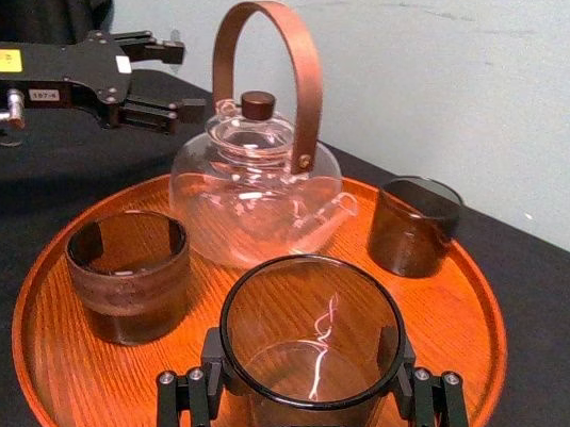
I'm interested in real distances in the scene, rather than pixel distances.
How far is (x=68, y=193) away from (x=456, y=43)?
1.366ft

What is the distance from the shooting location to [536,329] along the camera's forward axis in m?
0.302

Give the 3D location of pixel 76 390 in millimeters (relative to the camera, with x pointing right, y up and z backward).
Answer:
(-116, -98, -232)

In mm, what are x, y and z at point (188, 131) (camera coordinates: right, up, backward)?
(-132, 112, -575)

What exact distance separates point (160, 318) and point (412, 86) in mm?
368

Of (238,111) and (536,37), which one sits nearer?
(238,111)

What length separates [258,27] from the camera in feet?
2.013

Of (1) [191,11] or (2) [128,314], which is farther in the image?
(1) [191,11]

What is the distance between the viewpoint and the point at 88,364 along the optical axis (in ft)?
0.808

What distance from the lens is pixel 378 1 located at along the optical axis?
46.4 cm

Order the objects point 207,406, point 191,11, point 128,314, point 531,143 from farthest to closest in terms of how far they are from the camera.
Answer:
1. point 191,11
2. point 531,143
3. point 128,314
4. point 207,406

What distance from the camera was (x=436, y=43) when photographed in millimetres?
433

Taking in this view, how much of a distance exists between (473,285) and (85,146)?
456 mm

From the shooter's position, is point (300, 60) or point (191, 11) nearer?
point (300, 60)

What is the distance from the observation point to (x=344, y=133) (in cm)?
55.8

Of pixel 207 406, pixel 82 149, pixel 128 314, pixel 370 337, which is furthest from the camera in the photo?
pixel 82 149

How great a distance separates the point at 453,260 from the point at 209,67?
0.545 metres

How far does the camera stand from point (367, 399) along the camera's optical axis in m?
0.148

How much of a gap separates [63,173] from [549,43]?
49.1 centimetres

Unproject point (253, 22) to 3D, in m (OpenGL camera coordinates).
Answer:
(-0.047, 0.282, -0.619)

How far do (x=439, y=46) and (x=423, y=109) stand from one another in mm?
67

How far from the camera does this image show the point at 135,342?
0.257 metres

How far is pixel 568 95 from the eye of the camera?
36.2 centimetres
